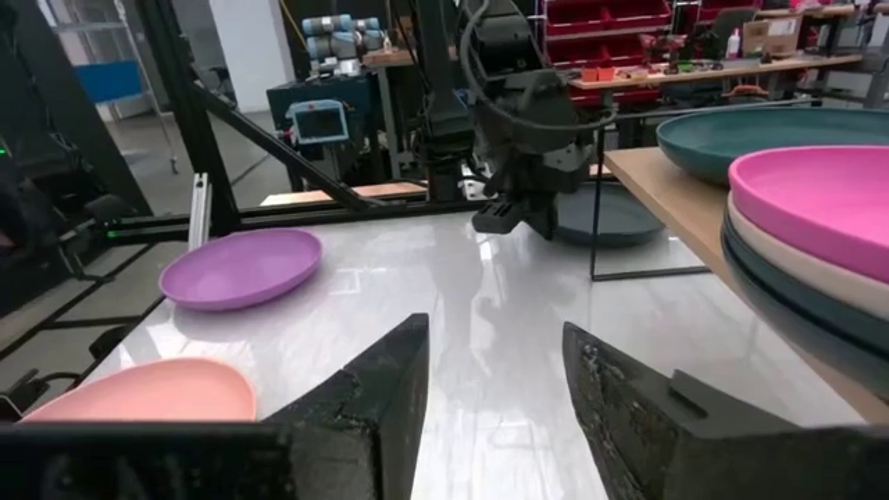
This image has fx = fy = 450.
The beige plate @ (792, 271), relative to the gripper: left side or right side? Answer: right
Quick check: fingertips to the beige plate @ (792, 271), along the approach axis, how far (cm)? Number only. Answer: 3.8
